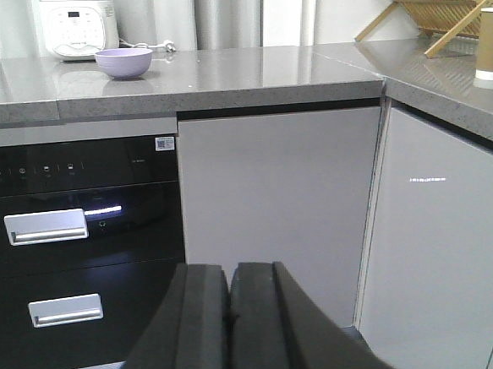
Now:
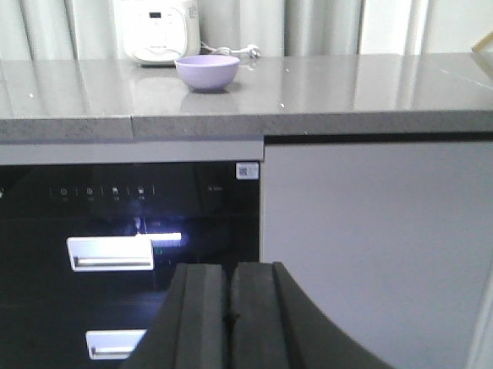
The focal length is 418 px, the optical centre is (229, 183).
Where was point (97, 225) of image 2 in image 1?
[32, 201]
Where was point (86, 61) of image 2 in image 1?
[8, 59]
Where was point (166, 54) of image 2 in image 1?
[86, 49]
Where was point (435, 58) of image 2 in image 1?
[325, 48]
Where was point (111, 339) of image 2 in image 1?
[53, 306]
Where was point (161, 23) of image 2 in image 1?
[79, 21]
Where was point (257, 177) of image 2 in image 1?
[173, 149]
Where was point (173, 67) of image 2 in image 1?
[94, 60]
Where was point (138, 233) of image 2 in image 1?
[71, 205]
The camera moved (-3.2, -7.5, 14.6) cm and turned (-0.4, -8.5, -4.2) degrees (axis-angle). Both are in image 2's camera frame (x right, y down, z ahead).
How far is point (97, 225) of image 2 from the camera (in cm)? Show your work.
Same point in image 1: (32, 201)
Lens distortion: small
Without the rotation = (32, 201) rotated by (0.4, 8.5, 4.2) degrees = (103, 186)
Shift in y = 186 − 225 = -39 px
Pixels from centre = 186 − 183 = 3 px
Depth = (focal length × move down − pixels from centre × move ahead) ÷ shift = (418 × (-7.5) − 3 × 14.6) ÷ (-39) = (-3135 − 43.8) ÷ (-39) = -3178.8 ÷ (-39) = 81.5 cm
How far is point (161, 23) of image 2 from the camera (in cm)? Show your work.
Same point in image 1: (79, 21)
Lens distortion: small
Without the rotation = (79, 21) rotated by (0.4, 8.5, 4.2) degrees = (157, 16)
Shift in y = 16 − 23 = -7 px, too small to triangulate
Depth by eye ≈ 108.2 cm
